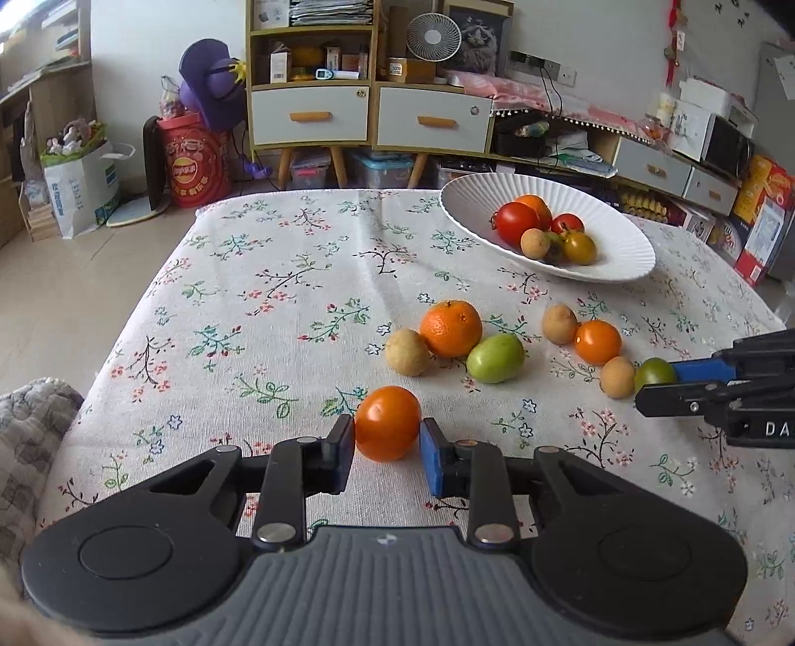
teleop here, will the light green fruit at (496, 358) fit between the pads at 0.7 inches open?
nope

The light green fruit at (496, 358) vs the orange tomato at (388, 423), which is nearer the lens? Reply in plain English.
Between the light green fruit at (496, 358) and the orange tomato at (388, 423), the one more in the foreground is the orange tomato.

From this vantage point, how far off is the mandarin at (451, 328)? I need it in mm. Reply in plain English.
From where the picture was taken, the mandarin at (451, 328) is about 208 millimeters away.

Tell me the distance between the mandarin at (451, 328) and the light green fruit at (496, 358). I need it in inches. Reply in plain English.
The estimated distance from the light green fruit at (496, 358) to the mandarin at (451, 328) is 1.2 inches.

